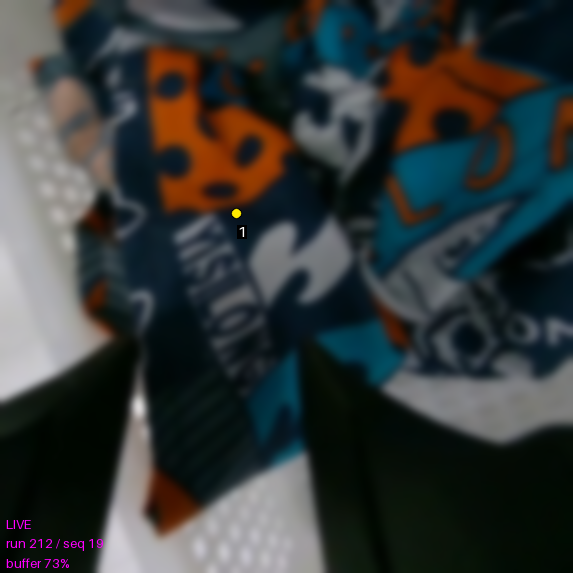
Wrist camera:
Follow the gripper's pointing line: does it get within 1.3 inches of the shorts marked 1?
Yes
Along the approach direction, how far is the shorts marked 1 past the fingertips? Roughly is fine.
2 inches
